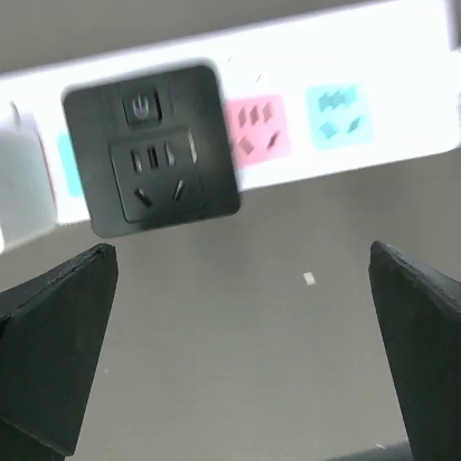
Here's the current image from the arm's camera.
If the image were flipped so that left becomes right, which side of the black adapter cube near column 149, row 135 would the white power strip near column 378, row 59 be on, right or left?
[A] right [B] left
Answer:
[B] left
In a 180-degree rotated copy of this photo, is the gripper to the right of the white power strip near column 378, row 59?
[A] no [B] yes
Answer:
[B] yes
